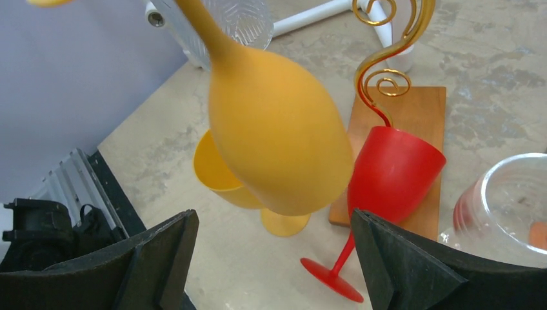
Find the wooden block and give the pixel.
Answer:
[413,110]

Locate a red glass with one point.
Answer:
[394,170]

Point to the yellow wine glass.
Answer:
(277, 135)

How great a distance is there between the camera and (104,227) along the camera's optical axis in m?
0.478

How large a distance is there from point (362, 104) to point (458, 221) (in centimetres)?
24.6

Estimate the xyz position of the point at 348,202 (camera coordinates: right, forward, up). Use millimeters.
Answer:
(78, 311, -48)

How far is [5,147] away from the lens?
533 millimetres

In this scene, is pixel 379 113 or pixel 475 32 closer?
pixel 379 113

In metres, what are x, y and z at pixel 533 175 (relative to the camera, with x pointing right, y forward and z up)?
(0.154, 0.168, -0.010)

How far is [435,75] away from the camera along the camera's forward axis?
0.412 metres

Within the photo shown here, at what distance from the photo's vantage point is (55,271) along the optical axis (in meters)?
0.062

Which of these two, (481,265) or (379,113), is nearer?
(481,265)

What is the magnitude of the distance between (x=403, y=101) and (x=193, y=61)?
0.441 m

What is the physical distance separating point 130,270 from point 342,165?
0.434ft

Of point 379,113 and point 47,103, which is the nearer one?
point 379,113

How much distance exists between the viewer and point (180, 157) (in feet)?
1.663

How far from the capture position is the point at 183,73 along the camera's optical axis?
630mm

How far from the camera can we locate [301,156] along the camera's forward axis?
0.144m

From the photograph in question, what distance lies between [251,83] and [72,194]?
0.597 meters

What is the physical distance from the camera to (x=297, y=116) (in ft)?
0.452
